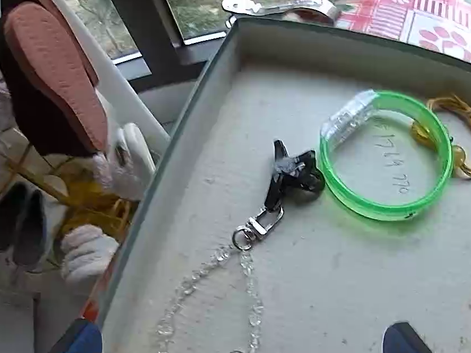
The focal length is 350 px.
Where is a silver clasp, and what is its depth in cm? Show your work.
Position in the image: (258, 225)
Edge pixels: (234, 246), (282, 207)
Size in the image = √((282 - 234)² + (246 - 207)²) = 62 px
Real size ≈ 3.3 cm
Distance = focal length × real size / size in the image = 350 × 3.3 / 62 = 18.6 cm
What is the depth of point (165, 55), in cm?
69.6
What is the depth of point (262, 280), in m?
0.18
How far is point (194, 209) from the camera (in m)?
0.20
